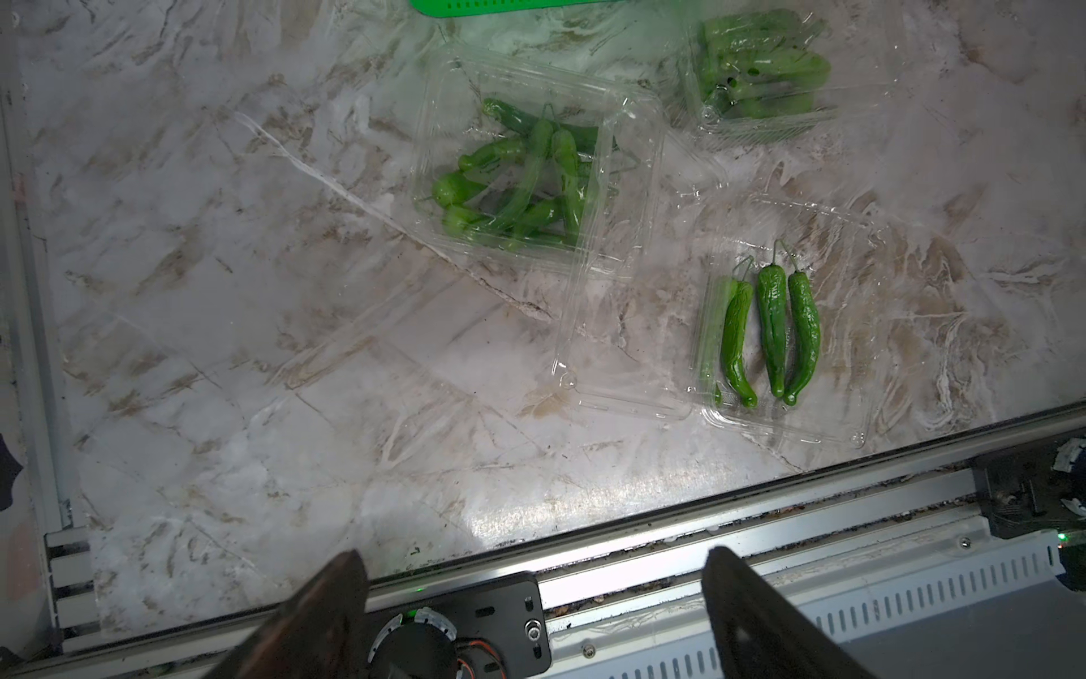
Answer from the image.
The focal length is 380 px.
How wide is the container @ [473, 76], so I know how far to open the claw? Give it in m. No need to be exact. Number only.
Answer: 0.21
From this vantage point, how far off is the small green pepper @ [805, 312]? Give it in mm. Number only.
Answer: 319
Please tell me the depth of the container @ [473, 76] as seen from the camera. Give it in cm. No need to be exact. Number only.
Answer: 32
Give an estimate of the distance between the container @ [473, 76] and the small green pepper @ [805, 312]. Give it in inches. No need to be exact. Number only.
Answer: 13
